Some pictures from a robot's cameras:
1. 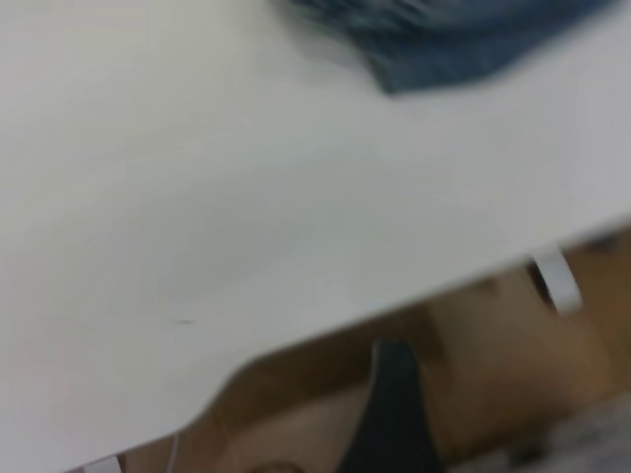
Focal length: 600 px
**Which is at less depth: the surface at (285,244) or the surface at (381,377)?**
the surface at (381,377)

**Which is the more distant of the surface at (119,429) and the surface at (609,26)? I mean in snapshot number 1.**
the surface at (609,26)

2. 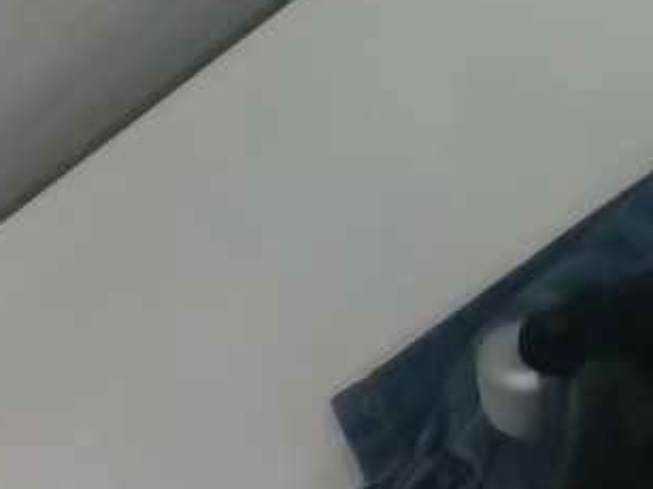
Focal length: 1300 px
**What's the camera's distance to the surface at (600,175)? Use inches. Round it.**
19 inches

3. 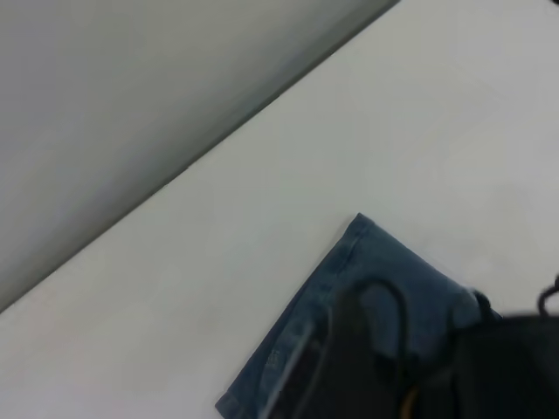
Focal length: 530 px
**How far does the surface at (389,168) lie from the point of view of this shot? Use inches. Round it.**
20 inches

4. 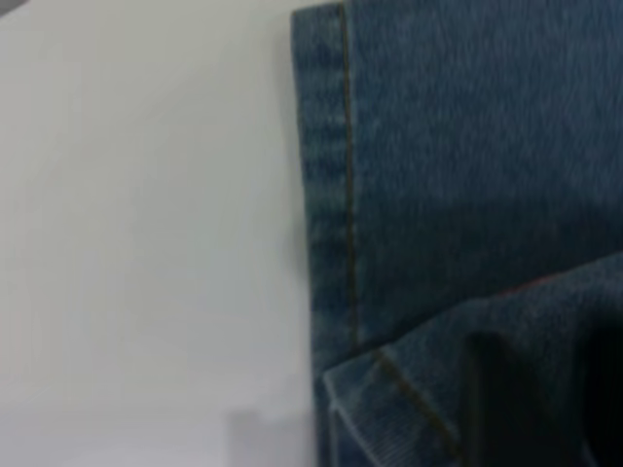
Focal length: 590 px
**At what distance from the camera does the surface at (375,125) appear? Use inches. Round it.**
6 inches

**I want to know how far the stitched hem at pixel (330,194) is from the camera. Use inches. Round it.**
6 inches

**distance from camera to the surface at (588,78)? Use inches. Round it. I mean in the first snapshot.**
17 inches

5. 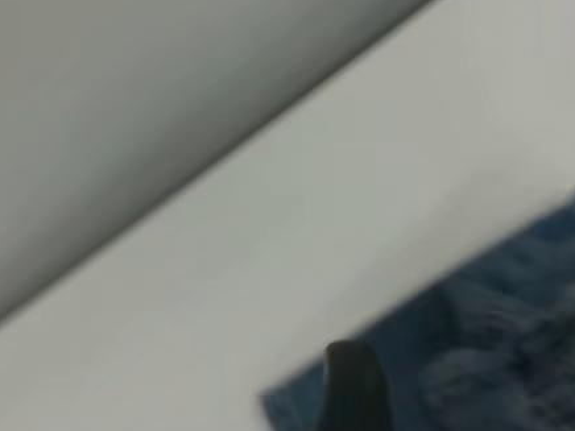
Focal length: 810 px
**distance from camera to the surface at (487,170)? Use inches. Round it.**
19 inches

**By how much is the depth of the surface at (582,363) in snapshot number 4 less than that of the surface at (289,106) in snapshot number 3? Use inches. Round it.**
17 inches

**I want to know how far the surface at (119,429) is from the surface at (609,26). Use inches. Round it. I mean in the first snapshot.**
17 inches

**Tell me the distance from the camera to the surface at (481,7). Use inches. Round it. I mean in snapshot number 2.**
20 inches

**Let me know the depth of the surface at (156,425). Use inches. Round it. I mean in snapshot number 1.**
14 inches

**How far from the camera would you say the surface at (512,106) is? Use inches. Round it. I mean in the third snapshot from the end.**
20 inches

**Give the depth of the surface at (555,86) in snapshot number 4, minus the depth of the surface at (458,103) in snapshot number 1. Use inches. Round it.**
-11 inches

